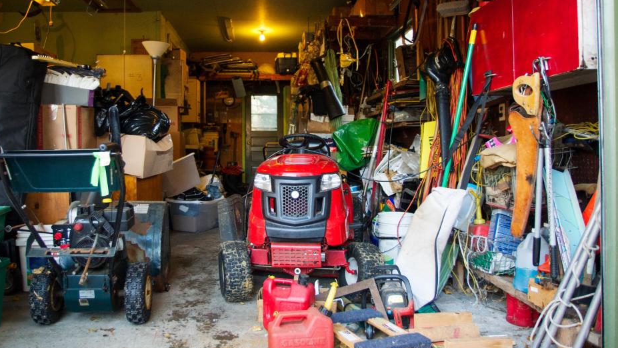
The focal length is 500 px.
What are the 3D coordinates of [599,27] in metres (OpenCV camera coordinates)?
(1.01, -0.51, 1.84)

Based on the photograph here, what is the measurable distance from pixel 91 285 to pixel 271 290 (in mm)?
1005

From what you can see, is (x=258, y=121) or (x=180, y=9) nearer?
(x=180, y=9)

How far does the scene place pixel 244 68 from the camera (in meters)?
10.5

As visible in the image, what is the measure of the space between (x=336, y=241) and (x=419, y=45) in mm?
2590

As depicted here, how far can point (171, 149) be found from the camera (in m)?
5.85

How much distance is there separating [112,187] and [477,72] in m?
2.50

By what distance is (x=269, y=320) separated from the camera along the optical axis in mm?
2720

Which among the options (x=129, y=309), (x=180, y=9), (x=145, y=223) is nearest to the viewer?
(x=129, y=309)

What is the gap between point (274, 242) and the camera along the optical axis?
3.25 meters

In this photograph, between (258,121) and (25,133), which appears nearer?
(25,133)

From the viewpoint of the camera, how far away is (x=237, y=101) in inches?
464

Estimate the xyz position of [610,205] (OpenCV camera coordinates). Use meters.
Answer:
(1.03, 0.11, 1.82)

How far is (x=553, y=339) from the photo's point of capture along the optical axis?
231 centimetres

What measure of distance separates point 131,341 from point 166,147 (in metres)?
3.27

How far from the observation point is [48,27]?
25.0 feet

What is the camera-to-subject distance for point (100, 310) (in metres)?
2.80

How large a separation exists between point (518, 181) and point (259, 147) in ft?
31.1

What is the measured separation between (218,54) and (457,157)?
8729 millimetres

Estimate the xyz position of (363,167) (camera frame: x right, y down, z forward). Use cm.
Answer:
(59, -7, 553)

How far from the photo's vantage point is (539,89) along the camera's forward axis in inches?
99.9

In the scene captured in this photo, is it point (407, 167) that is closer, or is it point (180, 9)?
point (407, 167)

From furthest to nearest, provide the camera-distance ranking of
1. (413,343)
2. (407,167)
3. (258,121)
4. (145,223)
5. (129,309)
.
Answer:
(258,121) → (407,167) → (145,223) → (129,309) → (413,343)
